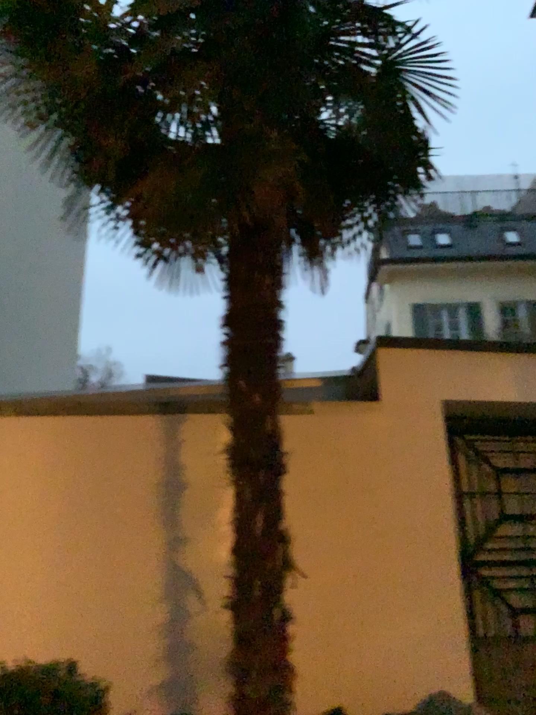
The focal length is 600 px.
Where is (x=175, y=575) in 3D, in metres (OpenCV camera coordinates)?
(-0.53, 1.32, 3.52)

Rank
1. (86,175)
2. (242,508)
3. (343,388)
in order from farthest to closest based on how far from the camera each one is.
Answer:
(343,388)
(86,175)
(242,508)

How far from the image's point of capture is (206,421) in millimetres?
3867

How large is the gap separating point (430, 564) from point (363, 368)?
1297 millimetres

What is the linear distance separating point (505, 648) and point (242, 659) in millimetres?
2081

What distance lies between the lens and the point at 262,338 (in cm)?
323

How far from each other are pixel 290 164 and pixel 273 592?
2087 millimetres

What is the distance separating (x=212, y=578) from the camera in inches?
139

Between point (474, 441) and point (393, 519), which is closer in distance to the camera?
point (393, 519)

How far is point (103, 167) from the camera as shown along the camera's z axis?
3.37 meters

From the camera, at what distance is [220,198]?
301 centimetres

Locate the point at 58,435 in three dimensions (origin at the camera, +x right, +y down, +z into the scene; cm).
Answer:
(-131, 54, 376)

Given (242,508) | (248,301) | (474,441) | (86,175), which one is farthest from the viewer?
(474,441)

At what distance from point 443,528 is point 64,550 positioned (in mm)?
2301

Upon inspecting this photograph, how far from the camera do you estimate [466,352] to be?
416 centimetres

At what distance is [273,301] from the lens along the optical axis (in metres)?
3.31

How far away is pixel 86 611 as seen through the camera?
3.39 meters

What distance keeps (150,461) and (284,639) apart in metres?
1.40

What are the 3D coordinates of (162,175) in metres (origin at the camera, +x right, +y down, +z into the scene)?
(-0.56, -0.93, 3.20)

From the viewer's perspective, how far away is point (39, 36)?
363 centimetres

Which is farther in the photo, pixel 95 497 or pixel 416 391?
pixel 416 391

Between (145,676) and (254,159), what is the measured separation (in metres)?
2.81
